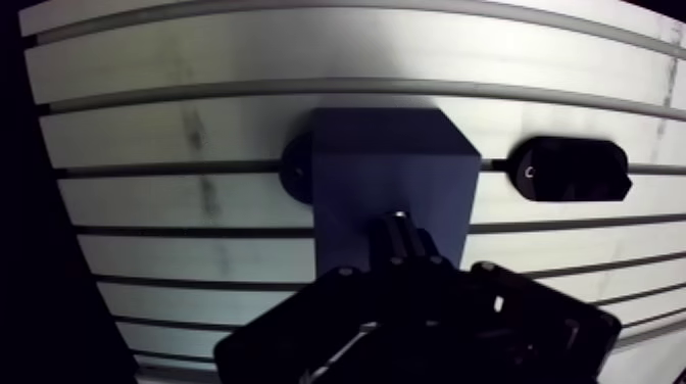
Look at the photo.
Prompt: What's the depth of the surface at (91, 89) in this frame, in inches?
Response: 8.3

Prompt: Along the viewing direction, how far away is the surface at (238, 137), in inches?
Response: 9.1

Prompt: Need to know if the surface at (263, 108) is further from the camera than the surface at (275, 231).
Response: no

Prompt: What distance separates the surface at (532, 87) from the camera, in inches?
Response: 8.5

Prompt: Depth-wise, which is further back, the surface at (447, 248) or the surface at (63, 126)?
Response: surface at (63, 126)

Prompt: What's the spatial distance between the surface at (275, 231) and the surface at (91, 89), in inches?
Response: 6.3

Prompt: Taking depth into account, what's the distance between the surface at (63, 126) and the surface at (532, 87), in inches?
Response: 12.3

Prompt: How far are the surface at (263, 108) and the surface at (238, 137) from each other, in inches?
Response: 0.9

